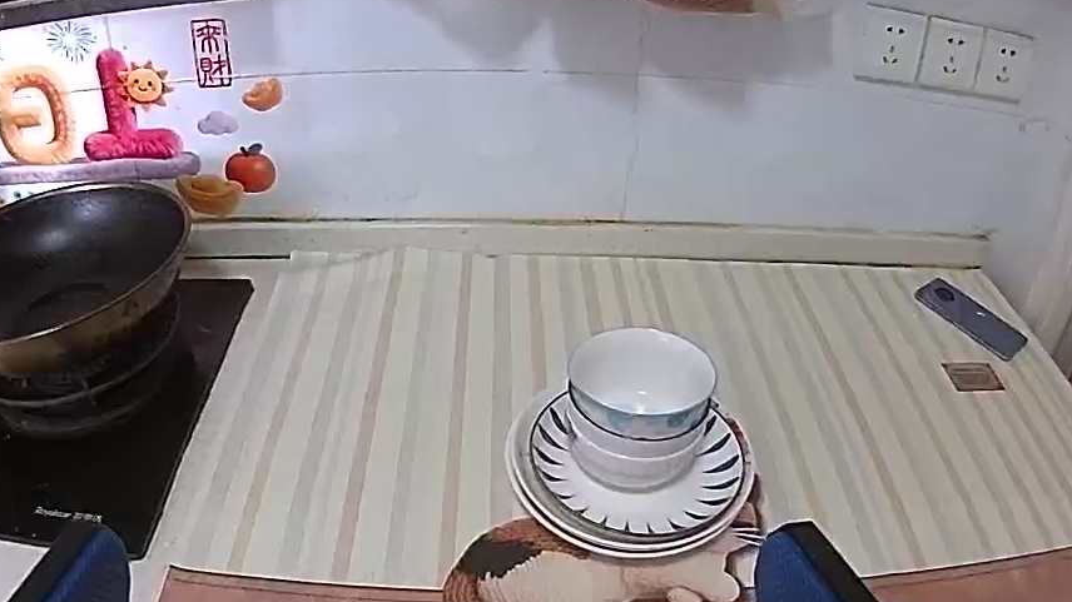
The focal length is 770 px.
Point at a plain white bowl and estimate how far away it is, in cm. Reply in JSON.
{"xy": [636, 379], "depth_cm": 57.0}
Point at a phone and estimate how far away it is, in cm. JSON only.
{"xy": [936, 294], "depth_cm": 81.4}
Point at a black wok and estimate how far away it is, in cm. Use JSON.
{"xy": [45, 283], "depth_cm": 73.4}
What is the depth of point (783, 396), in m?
0.695
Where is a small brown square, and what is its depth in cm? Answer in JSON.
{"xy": [971, 374], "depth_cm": 70.2}
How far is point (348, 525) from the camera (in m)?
0.589
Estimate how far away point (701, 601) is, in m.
0.516
